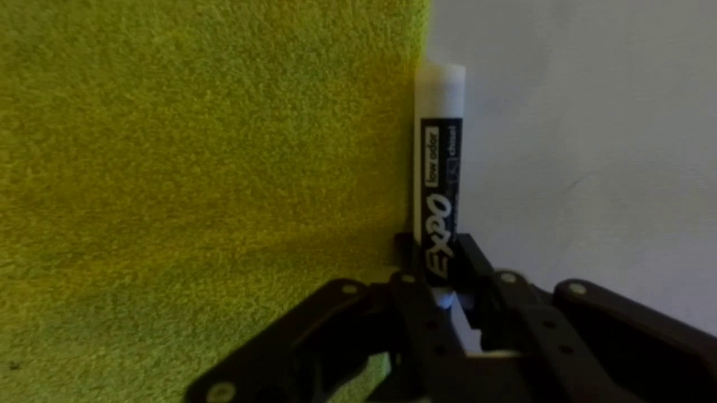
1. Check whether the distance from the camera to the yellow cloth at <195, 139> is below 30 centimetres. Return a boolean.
true
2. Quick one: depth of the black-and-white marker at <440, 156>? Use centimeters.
Measured from the camera, the black-and-white marker at <440, 156> is 14.5 centimetres away.
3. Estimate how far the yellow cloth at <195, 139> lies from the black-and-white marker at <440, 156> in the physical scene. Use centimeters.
From the black-and-white marker at <440, 156> to the yellow cloth at <195, 139> it is 9.2 centimetres.
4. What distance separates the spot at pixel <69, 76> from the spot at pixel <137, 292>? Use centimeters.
Going straight from the spot at pixel <69, 76> to the spot at pixel <137, 292> covers 8.5 centimetres.
